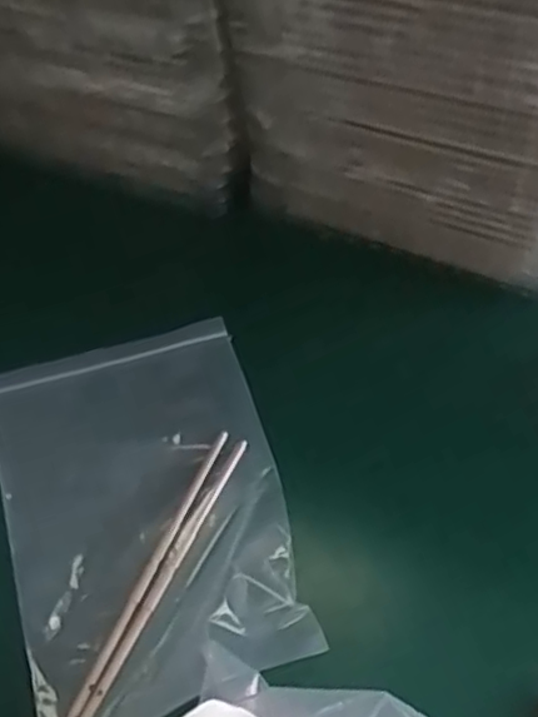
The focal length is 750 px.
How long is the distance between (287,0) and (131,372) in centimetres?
29.7

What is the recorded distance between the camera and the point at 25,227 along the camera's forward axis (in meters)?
0.80

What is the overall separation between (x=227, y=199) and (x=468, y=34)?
266mm

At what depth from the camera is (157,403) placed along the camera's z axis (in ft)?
1.99

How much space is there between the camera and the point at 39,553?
54.3 centimetres

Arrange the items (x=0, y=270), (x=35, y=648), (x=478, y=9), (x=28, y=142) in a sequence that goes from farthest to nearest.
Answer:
(x=0, y=270) → (x=28, y=142) → (x=35, y=648) → (x=478, y=9)

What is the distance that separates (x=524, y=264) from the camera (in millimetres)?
621

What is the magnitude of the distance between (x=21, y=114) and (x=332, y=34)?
29.4cm

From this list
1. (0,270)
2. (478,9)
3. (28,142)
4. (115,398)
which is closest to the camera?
(478,9)

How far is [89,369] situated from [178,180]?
19.2 cm

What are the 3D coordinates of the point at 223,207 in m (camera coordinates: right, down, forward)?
(-0.041, -0.136, 0.689)

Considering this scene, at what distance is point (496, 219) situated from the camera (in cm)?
60.0

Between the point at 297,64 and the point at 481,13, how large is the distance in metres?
0.13

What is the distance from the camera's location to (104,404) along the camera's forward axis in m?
0.61

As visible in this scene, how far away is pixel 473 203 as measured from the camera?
59.2 centimetres

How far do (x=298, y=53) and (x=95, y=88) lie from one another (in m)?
0.17

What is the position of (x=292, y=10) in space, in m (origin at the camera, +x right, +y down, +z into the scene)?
(0.015, -0.225, 0.502)

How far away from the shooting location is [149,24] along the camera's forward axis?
55.0 cm

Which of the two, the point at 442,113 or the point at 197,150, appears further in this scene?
the point at 197,150

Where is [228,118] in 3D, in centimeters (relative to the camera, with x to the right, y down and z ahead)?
(-3.1, -18.5, 59.4)

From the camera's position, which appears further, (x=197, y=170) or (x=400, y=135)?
(x=197, y=170)

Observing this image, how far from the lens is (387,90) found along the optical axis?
1.748 feet

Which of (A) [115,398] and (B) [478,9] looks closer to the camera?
(B) [478,9]
